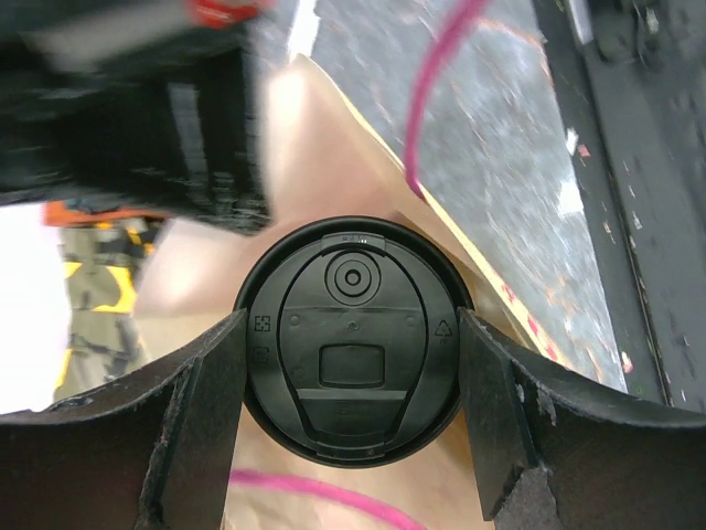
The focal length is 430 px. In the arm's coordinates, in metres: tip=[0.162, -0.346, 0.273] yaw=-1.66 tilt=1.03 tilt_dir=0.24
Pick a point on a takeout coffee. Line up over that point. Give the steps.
Takeout coffee: at (352, 346)
Going straight down, the gripper lands at: (354, 320)
Offset right in the picture ≈ 0.003 m
Offset up in the picture ≈ -0.008 m
Picture right, in the arm's axes = (cos(yaw), sin(yaw)) = (cos(-1.66), sin(-1.66)) = (-0.089, -0.996)
Picture up, in the arm's axes = (-sin(yaw), cos(yaw)) = (0.996, -0.089)
Move = offset right * picture right + offset up * picture up = 0.003 * (-0.089, -0.996) + (-0.008) * (0.996, -0.089) = (-0.008, -0.002) m
Goal = tip + move = (0.162, -0.346) + (-0.008, -0.002) = (0.154, -0.348) m
Distance to move = sqrt((-0.008)^2 + (-0.002)^2) = 0.008 m
Lined up before the move (within 0.02 m)? 0.008 < 0.02, so yes
